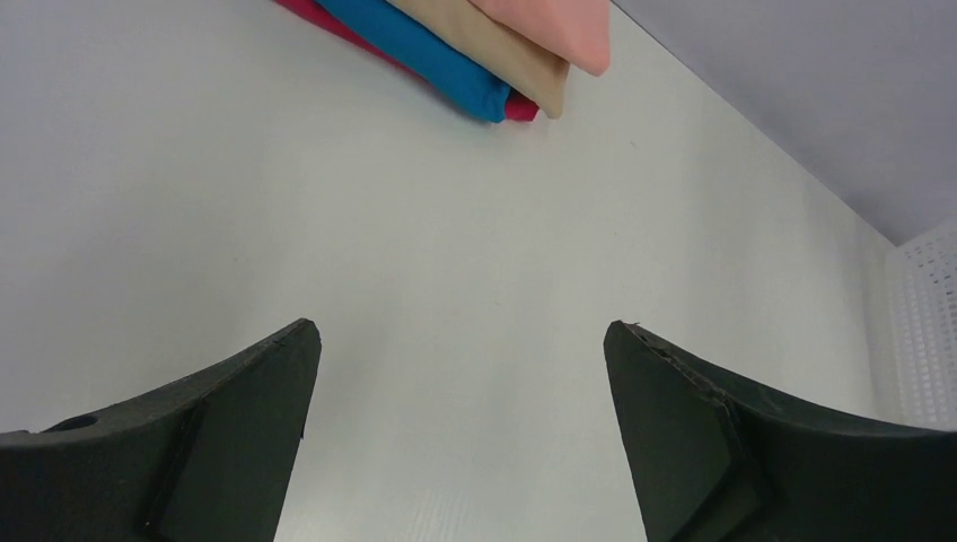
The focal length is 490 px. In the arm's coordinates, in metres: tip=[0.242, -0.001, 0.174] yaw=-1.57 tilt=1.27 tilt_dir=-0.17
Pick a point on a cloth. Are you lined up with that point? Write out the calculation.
Cloth: pixel (533, 68)
Spot straight below the gripper: (335, 389)
Offset right in the picture ≈ 0.110 m
Offset up in the picture ≈ 0.238 m
Picture right, in the arm's axes = (cos(yaw), sin(yaw)) = (cos(-1.57), sin(-1.57)) = (0.001, -1.000)
Picture up, in the arm's axes = (-sin(yaw), cos(yaw)) = (1.000, 0.001)
Move = offset right · picture right + offset up · picture up = 0.110 · (0.001, -1.000) + 0.238 · (1.000, 0.001) = (0.238, -0.110) m
Goal = tip + move = (0.242, -0.001) + (0.238, -0.110) = (0.480, -0.111) m
Distance to move = √(0.238² + (-0.110)²) = 0.262 m
Lined up (within 0.02 m)? 0.262 ≥ 0.02, so no
